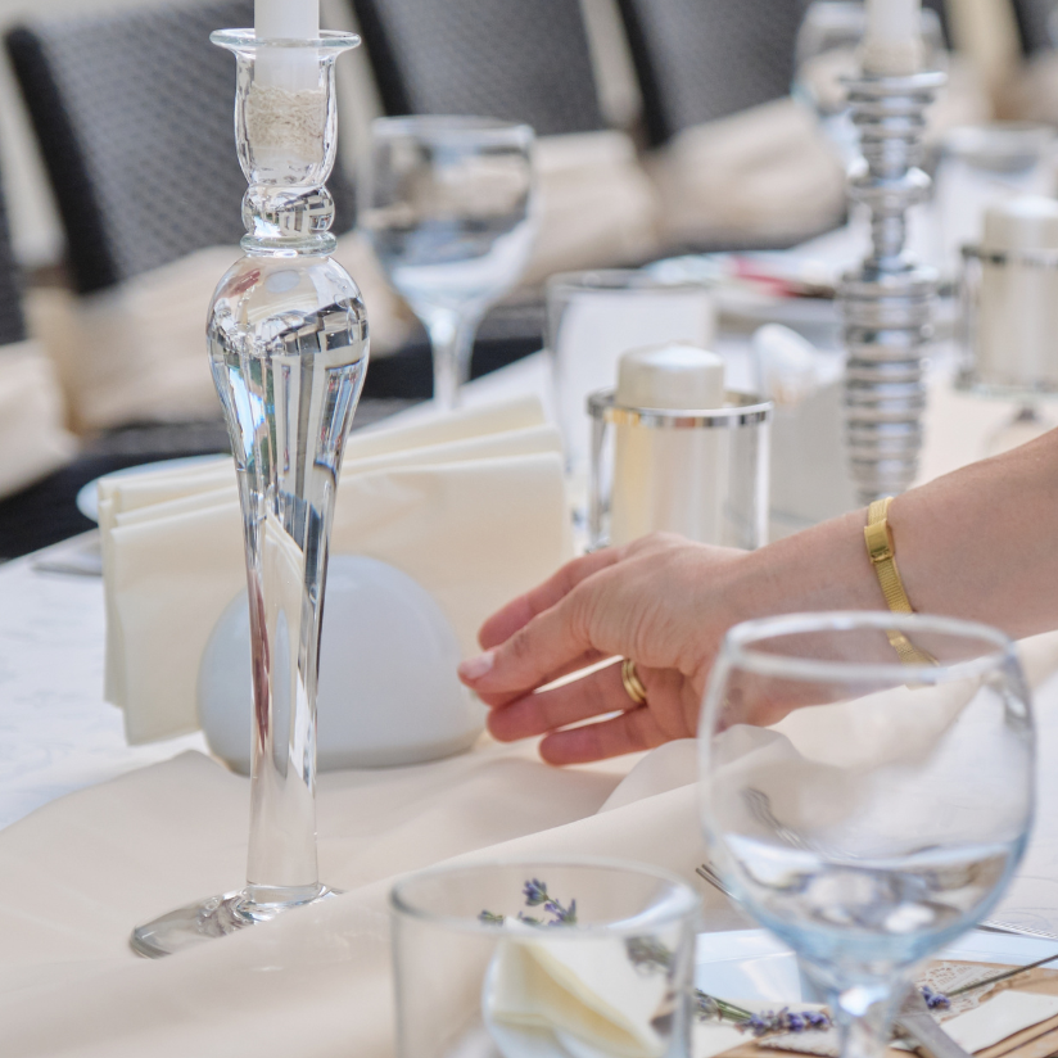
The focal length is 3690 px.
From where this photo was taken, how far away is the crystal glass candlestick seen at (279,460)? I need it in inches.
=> 48.5 in
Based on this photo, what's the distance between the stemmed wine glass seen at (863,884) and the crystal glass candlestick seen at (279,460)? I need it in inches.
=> 13.8 in
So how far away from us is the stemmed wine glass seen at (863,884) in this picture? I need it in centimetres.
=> 97.5 cm
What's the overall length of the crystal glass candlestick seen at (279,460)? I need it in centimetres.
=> 29.2 cm
